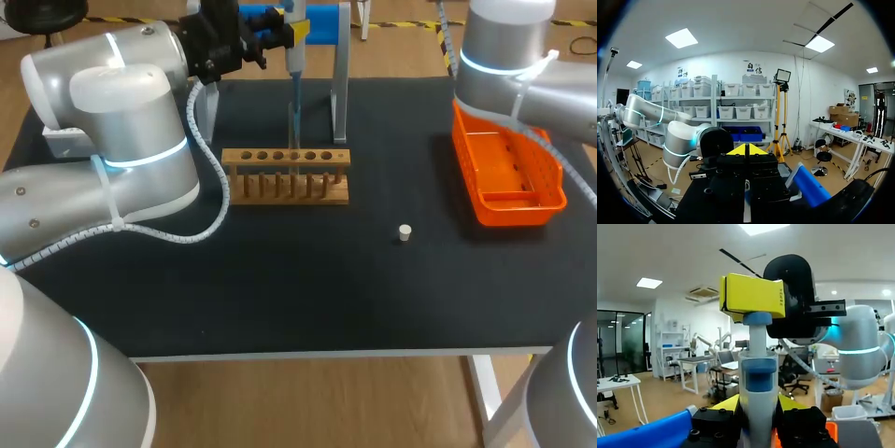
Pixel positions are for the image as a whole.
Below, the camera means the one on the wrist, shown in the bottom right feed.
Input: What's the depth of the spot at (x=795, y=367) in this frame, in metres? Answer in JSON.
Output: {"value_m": 2.94}
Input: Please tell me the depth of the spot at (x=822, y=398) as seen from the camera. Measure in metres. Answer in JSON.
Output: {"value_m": 1.96}
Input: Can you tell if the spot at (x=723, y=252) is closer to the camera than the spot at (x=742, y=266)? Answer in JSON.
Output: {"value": true}
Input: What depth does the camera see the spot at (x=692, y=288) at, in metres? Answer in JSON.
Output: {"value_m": 3.87}
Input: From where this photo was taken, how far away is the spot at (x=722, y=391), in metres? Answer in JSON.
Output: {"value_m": 2.43}
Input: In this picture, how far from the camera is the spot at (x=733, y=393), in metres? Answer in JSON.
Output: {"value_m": 2.61}
